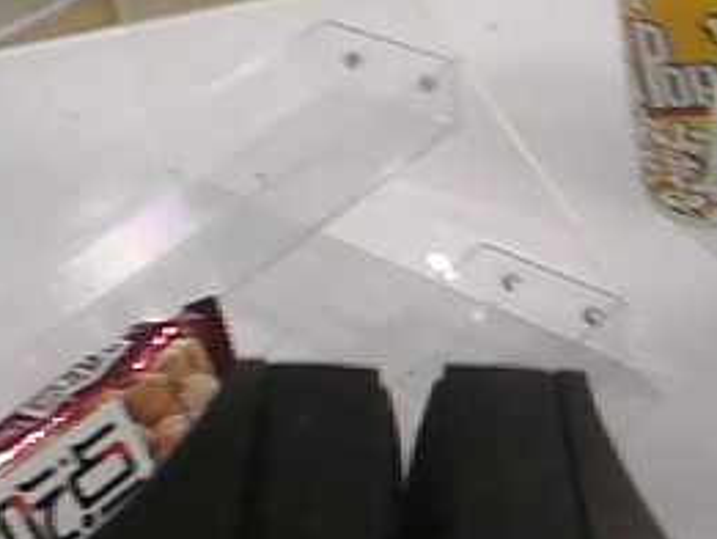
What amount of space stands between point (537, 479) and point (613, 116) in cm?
67.8

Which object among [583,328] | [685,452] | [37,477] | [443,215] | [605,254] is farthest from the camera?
[443,215]

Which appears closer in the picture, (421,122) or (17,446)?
(17,446)

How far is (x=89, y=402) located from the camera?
0.422 meters

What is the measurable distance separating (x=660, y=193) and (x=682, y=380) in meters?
0.126

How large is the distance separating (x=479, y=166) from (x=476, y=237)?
66 millimetres

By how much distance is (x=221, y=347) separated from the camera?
0.454 metres

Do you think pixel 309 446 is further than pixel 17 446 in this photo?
No

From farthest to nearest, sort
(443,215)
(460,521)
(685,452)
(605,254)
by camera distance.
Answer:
(443,215), (605,254), (685,452), (460,521)

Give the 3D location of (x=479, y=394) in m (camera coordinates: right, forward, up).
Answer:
(0.010, 0.106, -0.010)

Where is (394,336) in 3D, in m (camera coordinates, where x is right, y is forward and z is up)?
(0.017, 0.631, -0.031)

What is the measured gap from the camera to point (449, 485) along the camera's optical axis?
95 mm

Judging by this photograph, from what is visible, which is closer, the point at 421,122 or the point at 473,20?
the point at 421,122

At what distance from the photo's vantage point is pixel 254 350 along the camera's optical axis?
2.097 feet

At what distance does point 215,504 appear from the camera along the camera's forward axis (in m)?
0.090

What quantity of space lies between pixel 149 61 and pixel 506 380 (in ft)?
2.662

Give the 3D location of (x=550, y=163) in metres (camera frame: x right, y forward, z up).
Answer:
(0.105, 0.726, 0.057)

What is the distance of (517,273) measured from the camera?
2.133 feet

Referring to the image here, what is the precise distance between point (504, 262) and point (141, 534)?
22.81 inches

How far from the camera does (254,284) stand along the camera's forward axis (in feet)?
2.226

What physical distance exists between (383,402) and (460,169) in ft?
2.076

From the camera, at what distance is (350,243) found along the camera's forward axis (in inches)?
27.42

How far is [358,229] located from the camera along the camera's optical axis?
70.4cm
